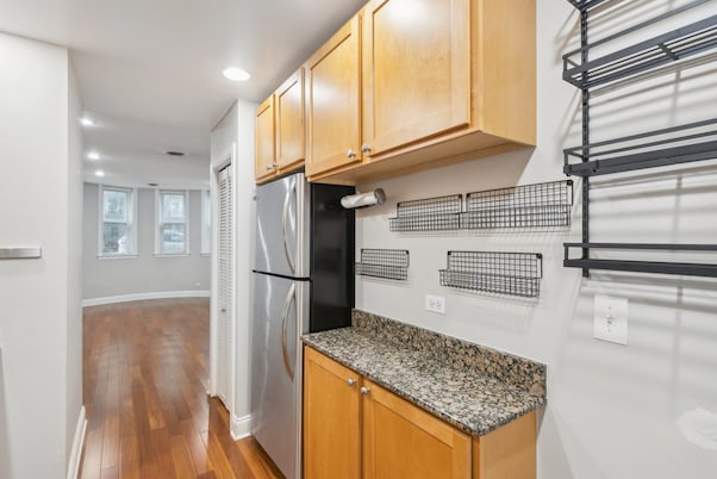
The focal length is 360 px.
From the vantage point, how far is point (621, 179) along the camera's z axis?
1.08 m

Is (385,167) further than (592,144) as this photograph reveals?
Yes

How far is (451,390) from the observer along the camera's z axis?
128 centimetres

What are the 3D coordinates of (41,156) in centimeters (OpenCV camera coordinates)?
(-174, -45, 197)

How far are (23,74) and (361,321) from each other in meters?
2.29

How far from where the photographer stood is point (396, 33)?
1.39 m

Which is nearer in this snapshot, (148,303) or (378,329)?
(378,329)

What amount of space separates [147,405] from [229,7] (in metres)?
3.20

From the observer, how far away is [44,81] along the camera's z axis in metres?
1.99

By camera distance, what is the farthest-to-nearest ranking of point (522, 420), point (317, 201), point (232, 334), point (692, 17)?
1. point (232, 334)
2. point (317, 201)
3. point (522, 420)
4. point (692, 17)

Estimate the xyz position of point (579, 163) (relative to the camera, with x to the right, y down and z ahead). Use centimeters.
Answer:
(70, -24, 111)

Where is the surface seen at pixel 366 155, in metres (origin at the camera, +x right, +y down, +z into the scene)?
(0.03, -0.37, 1.56)

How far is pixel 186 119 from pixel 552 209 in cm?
330

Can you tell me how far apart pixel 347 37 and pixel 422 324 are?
1.41 m

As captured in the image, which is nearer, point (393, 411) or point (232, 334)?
point (393, 411)

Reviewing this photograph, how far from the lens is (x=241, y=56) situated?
2.16 metres

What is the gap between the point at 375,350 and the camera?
5.76ft

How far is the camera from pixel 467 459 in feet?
3.50

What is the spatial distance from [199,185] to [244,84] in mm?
6326

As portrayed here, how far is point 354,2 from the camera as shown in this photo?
5.59 feet

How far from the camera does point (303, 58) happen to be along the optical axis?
222 centimetres

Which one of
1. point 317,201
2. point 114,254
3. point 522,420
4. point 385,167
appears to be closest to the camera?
point 522,420

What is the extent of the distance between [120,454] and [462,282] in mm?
2581
